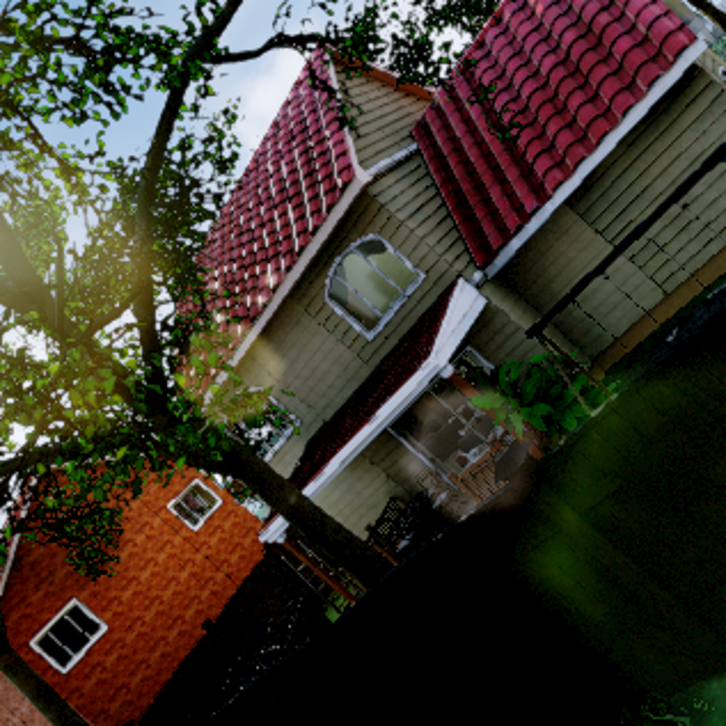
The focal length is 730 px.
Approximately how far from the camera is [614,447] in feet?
17.8

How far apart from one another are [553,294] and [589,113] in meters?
3.48

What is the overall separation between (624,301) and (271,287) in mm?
7133

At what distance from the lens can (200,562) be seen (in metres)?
25.8

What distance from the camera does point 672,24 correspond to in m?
12.5

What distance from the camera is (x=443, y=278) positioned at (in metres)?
14.7

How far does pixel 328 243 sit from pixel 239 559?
15618mm

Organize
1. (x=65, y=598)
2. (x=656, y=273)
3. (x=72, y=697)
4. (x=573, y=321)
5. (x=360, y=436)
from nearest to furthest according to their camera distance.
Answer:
(x=360, y=436) → (x=656, y=273) → (x=573, y=321) → (x=72, y=697) → (x=65, y=598)

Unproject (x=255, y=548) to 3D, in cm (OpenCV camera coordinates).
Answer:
(-420, 718, 2754)

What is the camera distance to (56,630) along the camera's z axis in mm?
21458

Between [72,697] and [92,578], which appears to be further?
[92,578]

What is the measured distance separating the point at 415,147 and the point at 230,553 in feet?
54.1

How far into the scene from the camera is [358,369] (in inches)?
643

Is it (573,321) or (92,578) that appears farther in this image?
(92,578)

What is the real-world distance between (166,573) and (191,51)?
2043cm

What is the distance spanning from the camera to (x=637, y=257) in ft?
46.8

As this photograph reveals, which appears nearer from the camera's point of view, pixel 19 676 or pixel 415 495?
pixel 415 495

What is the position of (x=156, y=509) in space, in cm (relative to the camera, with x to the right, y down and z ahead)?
(-759, 542, 2618)

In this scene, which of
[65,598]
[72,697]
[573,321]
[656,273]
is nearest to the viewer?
[656,273]

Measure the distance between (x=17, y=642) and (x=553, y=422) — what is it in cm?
1732

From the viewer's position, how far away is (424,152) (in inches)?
676

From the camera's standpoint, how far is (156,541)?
2531 cm

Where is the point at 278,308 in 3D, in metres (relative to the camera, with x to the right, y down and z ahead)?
(-1.90, -1.15, 16.09)
